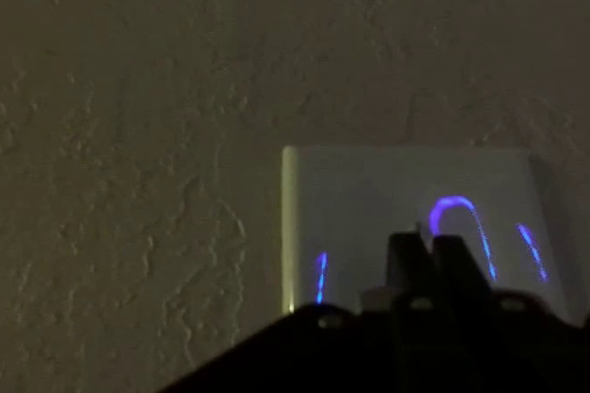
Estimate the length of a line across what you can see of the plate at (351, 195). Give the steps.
True span: about 9.2 cm
Opposite edges: (280, 227), (568, 233)
Apparent span = sqrt((568 - 280)^2 + (233 - 227)^2) = 288 px
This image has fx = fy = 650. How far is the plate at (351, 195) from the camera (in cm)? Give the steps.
Distance from the camera = focal length * true span / apparent span = 650 * 9.2 / 288 = 20.8 cm
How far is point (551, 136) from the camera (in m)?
0.227
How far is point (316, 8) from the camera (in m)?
0.249
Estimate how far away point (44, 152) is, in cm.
20.9
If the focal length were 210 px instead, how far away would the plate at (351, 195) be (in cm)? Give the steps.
Distance from the camera = focal length * true span / apparent span = 210 * 9.2 / 288 = 6.7 cm
